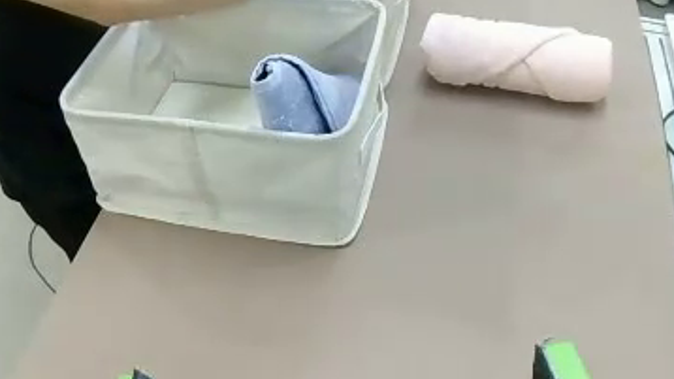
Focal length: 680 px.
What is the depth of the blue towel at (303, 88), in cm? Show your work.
Real span: about 5.8 cm
Edge pixels: (290, 130), (311, 66)
Span in the image = sqrt((311 - 290)^2 + (130 - 66)^2) = 67 px
Distance = focal length * real span / span in the image = 680 * 5.8 / 67 = 58.9 cm
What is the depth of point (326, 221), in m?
0.62
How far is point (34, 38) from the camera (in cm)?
75.2
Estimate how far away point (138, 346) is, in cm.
59.4
